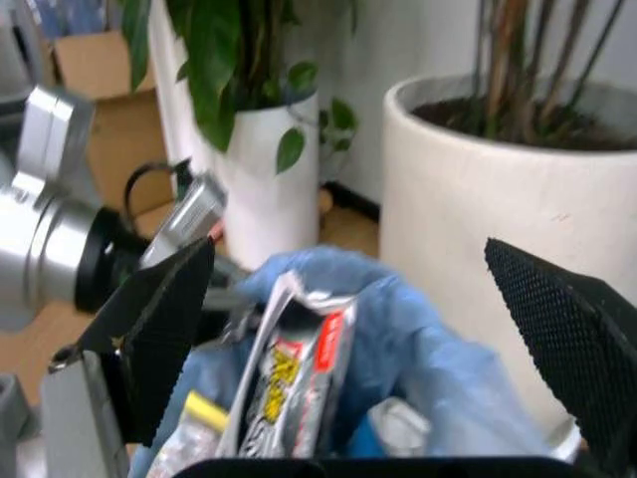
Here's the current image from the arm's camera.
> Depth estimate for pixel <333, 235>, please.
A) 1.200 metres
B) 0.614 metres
A)
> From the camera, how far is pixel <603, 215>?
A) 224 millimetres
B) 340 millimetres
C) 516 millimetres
B)
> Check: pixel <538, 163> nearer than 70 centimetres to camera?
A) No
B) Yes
B)
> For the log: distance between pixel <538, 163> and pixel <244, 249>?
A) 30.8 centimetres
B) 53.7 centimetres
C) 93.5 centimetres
C)
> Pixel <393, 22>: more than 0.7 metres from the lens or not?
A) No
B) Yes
B)
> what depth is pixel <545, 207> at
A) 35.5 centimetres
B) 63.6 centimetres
A)
